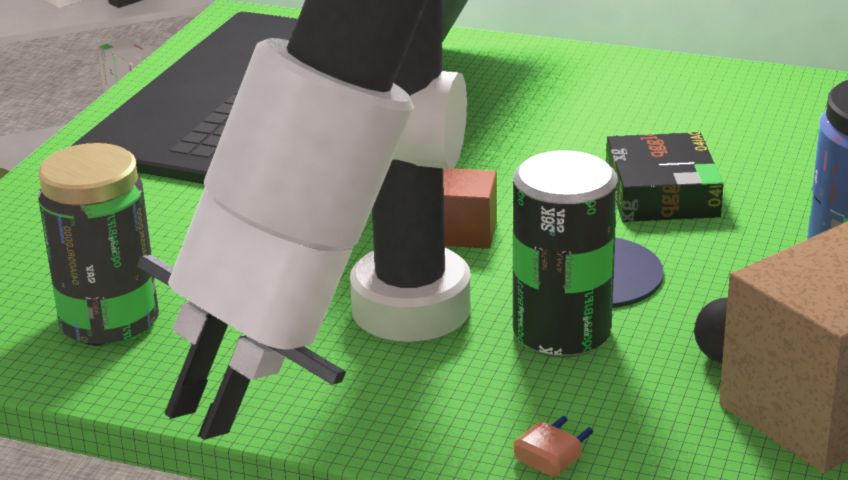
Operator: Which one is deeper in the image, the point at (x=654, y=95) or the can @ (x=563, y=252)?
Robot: point at (x=654, y=95)
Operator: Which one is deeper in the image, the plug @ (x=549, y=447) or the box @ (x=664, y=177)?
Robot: box
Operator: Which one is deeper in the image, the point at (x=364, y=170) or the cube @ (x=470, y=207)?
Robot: cube @ (x=470, y=207)
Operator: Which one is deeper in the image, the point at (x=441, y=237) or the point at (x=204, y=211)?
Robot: point at (x=441, y=237)
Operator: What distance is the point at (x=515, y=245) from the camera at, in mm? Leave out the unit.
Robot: 1049
